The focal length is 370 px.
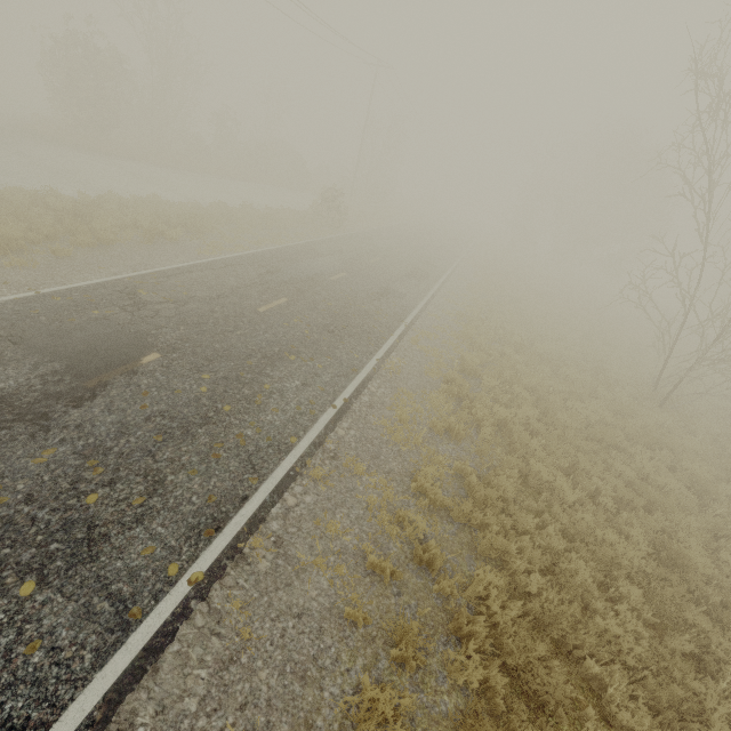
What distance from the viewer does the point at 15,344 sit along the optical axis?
6641mm

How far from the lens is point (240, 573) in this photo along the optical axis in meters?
4.70

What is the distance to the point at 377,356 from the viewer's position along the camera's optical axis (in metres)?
10.7

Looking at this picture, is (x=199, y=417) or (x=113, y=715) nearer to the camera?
(x=113, y=715)

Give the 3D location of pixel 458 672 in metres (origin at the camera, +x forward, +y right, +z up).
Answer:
(4.38, 1.12, -3.67)

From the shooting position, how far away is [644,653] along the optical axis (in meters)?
5.34

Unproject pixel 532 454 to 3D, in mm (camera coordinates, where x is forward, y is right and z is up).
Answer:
(9117, 4174, -2208)

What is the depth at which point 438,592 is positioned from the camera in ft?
17.4

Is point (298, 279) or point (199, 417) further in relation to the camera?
point (298, 279)

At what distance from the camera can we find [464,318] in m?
16.9

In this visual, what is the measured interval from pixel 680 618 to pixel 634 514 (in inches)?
91.2

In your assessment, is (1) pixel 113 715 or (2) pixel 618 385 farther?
(2) pixel 618 385

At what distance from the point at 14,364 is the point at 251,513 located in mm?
4893

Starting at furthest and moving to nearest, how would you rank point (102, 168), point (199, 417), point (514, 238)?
point (514, 238) → point (102, 168) → point (199, 417)

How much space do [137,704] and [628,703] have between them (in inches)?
227

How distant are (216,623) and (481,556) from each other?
13.6 ft

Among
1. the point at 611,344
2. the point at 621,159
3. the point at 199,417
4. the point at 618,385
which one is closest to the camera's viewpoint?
the point at 199,417

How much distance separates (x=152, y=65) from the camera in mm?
27234
